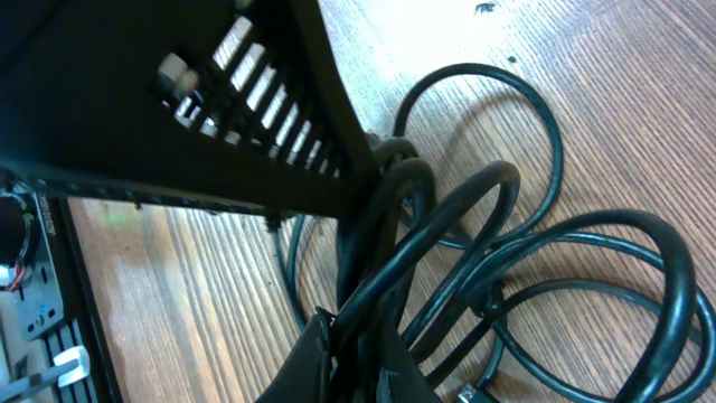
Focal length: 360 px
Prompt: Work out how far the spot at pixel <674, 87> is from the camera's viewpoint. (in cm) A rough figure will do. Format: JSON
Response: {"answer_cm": 17}

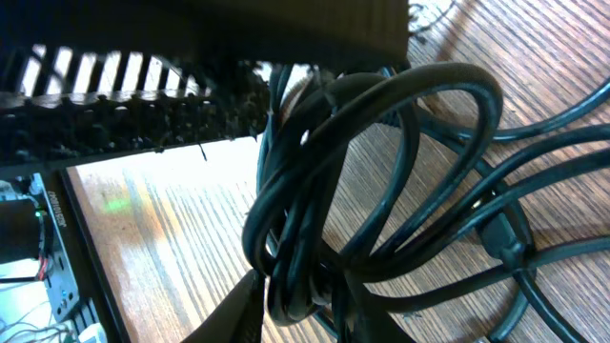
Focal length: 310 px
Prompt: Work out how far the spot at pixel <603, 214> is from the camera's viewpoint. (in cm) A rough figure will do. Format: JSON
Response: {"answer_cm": 11}

